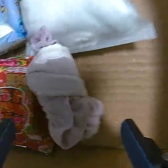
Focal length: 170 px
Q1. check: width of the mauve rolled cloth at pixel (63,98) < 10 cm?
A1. Yep.

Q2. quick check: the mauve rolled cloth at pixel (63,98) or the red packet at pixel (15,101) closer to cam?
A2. mauve rolled cloth

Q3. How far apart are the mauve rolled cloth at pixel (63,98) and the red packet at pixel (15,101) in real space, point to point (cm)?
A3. 7.2

